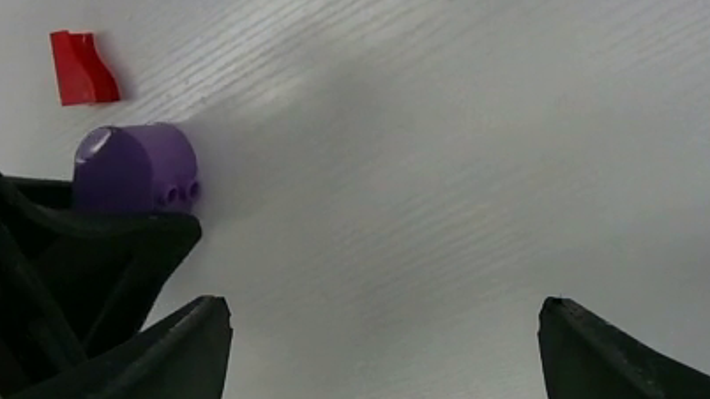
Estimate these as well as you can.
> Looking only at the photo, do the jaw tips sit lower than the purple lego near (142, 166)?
Yes.
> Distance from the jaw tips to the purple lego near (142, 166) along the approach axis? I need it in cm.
Still 10.8 centimetres.
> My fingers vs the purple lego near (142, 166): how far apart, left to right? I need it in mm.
It comes to 93 millimetres to the left.
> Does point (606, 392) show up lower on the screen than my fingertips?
Yes.
